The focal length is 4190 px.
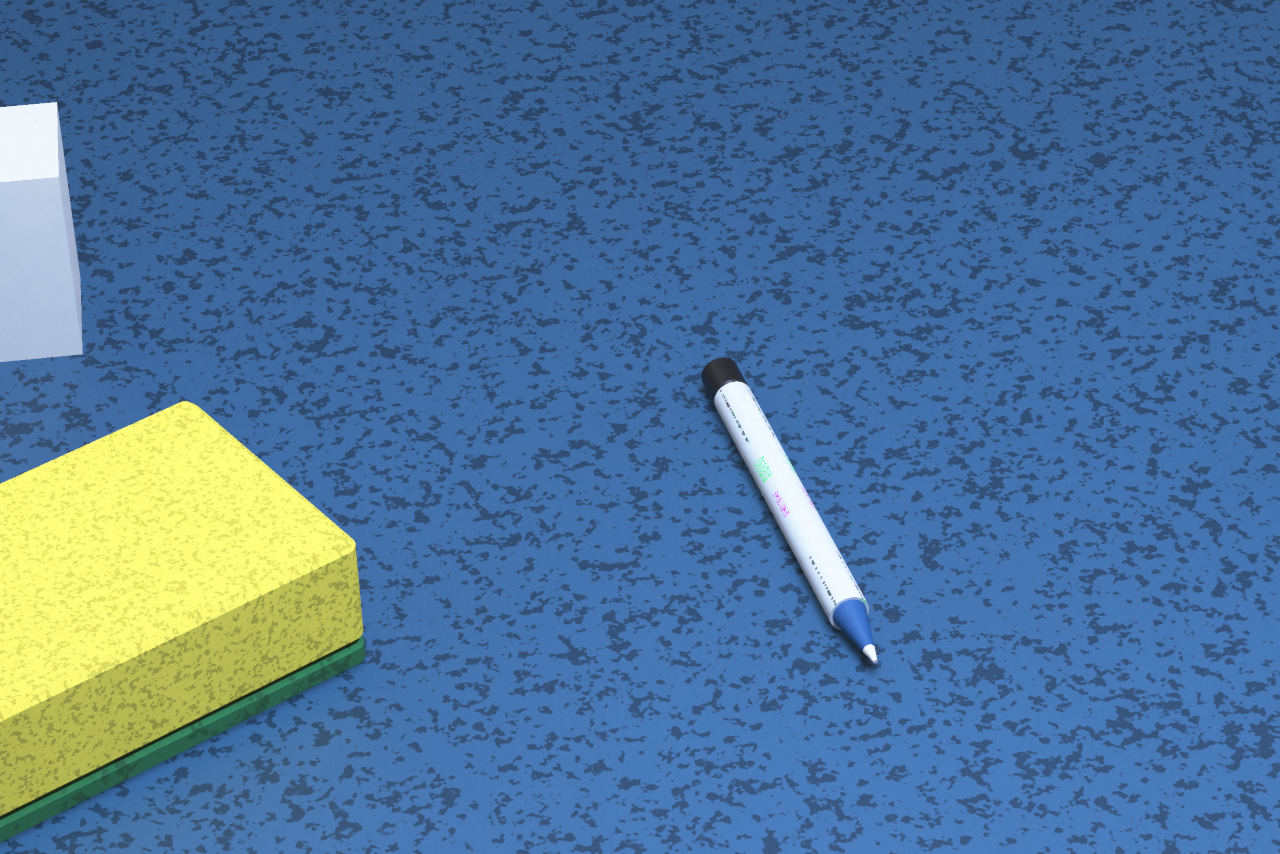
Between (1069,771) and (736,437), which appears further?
(736,437)

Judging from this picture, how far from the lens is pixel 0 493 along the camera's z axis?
3.045 ft

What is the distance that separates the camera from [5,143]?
100.8cm

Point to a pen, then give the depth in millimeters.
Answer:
(789, 503), 958 millimeters

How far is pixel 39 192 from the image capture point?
0.998 metres

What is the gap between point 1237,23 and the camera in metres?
1.134

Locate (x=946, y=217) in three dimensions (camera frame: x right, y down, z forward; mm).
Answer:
(78, -53, 1064)

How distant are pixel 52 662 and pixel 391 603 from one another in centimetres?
9.5

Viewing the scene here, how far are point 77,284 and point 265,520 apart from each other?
14.3 centimetres

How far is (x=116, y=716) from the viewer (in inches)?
35.05

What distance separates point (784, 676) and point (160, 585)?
138mm

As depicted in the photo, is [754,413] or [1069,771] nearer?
[1069,771]

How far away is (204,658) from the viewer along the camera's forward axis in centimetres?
89.9

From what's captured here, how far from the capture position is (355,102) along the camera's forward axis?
111.5 cm

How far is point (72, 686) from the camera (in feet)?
2.881

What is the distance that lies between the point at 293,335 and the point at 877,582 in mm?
172

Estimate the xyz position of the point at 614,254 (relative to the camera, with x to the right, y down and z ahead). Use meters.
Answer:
(-0.006, -0.043, 1.055)
